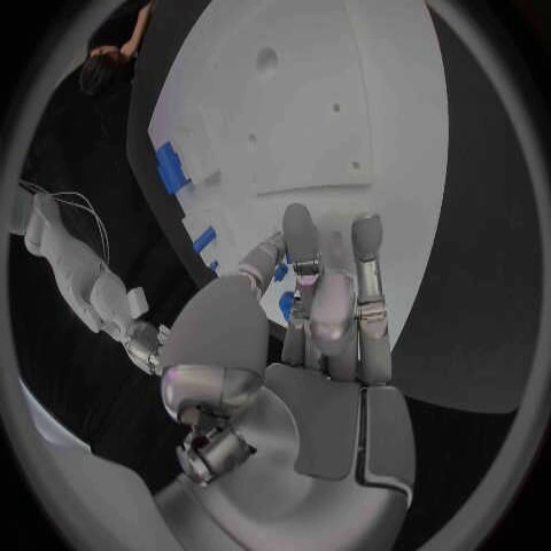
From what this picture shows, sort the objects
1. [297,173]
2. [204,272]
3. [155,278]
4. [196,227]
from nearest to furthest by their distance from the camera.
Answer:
1. [297,173]
2. [196,227]
3. [204,272]
4. [155,278]

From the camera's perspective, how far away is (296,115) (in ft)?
0.269

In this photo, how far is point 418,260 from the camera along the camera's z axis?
0.097 meters

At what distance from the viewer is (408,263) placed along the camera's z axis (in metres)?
0.104

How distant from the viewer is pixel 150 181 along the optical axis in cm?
29.7

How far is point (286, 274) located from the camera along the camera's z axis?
208 mm

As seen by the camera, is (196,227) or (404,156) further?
(196,227)

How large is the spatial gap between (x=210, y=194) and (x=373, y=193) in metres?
0.192

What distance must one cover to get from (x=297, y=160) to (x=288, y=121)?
24mm

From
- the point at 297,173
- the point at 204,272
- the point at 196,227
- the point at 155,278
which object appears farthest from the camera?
the point at 155,278

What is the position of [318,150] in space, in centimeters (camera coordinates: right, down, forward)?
(2.6, -6.7, 9.0)

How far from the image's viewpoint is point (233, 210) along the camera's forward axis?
0.183 meters

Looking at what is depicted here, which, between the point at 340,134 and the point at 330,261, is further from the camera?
the point at 330,261

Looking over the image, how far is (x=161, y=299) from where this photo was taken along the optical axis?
100.7 centimetres

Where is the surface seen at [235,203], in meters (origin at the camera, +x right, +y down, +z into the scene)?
(-0.051, -0.069, 0.174)

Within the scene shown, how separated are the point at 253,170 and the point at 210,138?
0.064 meters

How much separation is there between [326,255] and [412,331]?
139 millimetres

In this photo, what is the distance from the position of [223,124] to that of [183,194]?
0.554 ft

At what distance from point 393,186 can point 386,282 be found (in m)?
0.075

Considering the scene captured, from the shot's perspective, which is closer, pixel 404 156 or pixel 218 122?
pixel 404 156

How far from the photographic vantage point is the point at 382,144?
0.071 m

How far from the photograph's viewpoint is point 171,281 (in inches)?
41.74

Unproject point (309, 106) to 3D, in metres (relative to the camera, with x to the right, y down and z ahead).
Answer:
(0.019, -0.085, 0.075)
